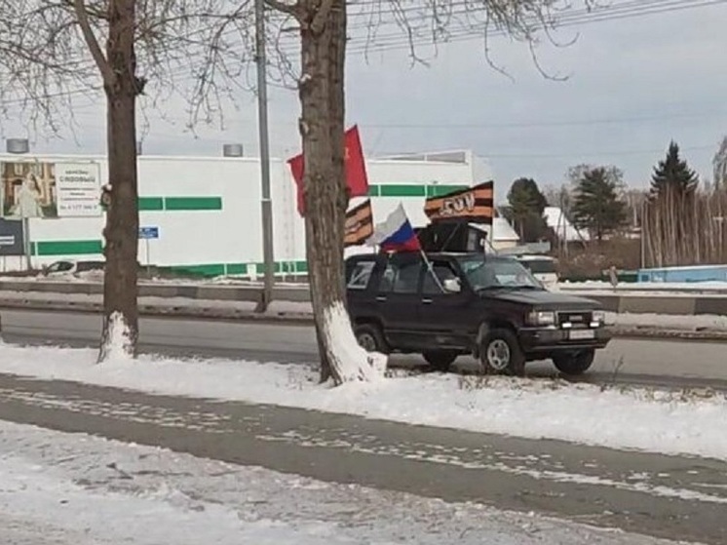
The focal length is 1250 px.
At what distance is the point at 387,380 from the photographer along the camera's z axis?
47.9ft

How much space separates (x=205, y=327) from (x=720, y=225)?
5608 cm

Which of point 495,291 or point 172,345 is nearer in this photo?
point 495,291

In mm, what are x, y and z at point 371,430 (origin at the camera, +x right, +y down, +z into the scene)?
(80, 1515, 12000)

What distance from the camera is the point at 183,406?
1412 cm

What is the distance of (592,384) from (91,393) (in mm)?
6119

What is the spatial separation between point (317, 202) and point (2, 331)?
17101mm

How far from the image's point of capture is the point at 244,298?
36.9m

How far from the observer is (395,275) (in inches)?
720

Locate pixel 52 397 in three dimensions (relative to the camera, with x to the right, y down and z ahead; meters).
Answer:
(-3.78, 1.51, 15.17)

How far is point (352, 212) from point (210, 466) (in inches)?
548

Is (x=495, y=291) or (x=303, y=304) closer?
(x=495, y=291)

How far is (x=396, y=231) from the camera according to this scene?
1795 cm

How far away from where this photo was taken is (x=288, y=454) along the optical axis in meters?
10.7

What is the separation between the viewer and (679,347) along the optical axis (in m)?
21.3

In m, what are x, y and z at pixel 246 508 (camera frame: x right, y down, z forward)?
(-0.79, 1.59, 8.41)

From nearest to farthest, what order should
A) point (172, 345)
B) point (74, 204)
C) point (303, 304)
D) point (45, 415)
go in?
1. point (45, 415)
2. point (172, 345)
3. point (303, 304)
4. point (74, 204)

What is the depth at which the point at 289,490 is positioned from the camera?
354 inches

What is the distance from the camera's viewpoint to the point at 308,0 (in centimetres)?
1452

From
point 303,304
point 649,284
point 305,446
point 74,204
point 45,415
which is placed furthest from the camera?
point 74,204

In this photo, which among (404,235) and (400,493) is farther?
(404,235)

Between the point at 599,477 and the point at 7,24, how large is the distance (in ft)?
42.3

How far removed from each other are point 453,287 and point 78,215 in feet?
175
